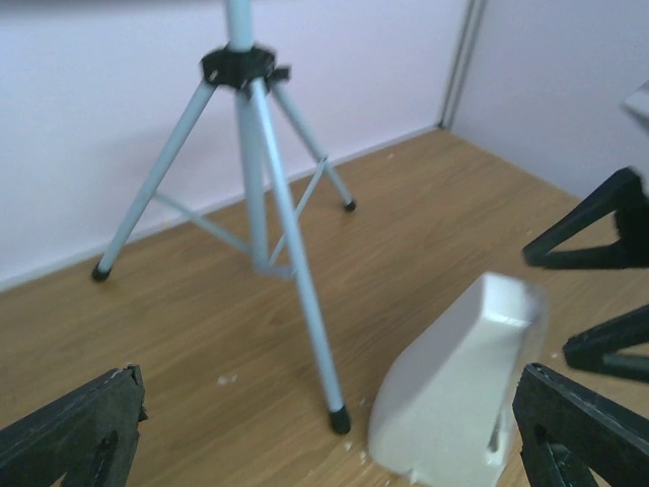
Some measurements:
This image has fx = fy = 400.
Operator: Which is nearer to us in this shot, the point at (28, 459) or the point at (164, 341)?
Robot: The point at (28, 459), by the look of it.
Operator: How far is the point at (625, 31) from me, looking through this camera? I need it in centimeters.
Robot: 58.6 cm, roughly.
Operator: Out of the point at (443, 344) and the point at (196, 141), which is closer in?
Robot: It's the point at (443, 344).
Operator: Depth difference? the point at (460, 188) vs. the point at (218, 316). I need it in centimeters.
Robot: 21.9 cm, approximately.
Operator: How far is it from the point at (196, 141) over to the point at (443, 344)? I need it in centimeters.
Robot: Estimated: 43.8 cm.
